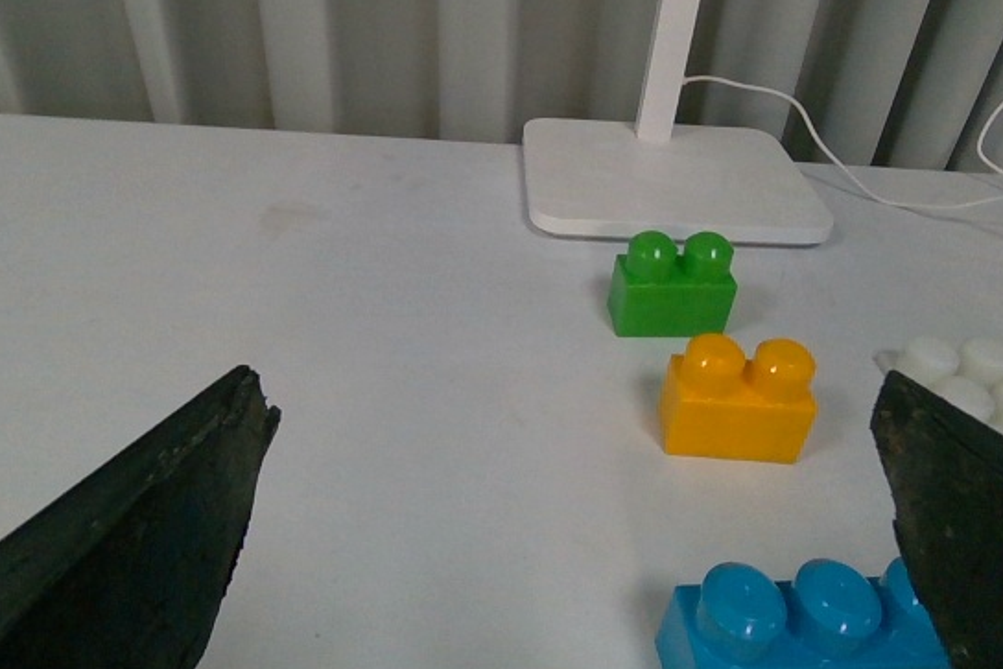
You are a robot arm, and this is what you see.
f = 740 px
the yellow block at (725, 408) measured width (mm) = 68
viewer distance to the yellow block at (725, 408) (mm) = 332
